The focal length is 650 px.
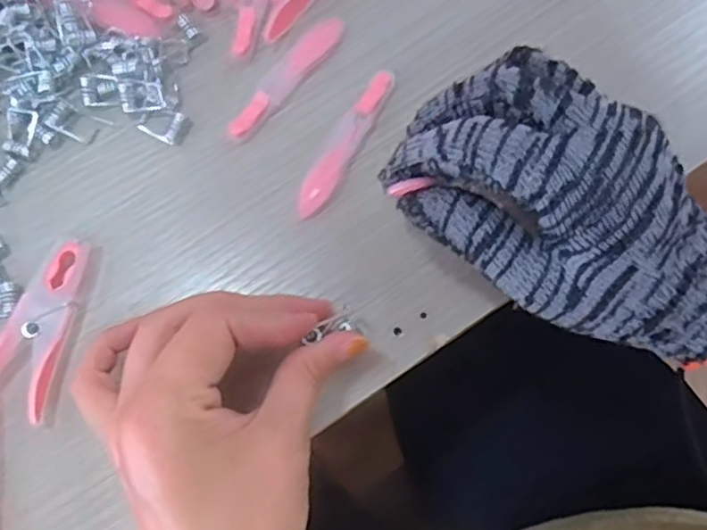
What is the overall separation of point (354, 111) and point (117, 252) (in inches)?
5.00

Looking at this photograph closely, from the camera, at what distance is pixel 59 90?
1.006ft

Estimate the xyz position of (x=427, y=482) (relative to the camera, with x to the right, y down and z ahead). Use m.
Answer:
(0.057, 0.168, 0.500)

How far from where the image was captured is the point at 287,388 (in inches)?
9.43

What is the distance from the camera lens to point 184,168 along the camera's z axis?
0.998 ft

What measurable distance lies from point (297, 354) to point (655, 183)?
5.52 inches

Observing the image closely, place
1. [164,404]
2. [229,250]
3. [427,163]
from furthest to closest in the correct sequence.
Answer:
1. [229,250]
2. [427,163]
3. [164,404]

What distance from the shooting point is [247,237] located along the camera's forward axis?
29.7 centimetres

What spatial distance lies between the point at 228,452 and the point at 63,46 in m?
0.212

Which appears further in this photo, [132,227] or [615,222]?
[132,227]

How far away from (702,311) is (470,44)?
6.73 inches

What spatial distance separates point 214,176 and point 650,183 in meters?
0.186

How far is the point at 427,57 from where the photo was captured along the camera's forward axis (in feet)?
1.054

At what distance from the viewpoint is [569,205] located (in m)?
0.212

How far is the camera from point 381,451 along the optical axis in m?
0.511

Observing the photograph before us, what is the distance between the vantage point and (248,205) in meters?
0.300

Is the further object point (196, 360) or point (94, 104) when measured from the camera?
point (94, 104)

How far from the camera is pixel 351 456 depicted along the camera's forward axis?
0.515 metres

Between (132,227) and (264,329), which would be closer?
(264,329)

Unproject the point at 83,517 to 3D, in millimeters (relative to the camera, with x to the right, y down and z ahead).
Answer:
(-115, 107, 276)

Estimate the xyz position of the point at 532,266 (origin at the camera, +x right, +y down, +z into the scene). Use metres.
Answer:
(0.064, 0.000, 0.231)

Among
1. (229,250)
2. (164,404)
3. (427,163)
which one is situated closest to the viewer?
(164,404)

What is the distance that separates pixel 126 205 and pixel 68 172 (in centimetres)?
3.3
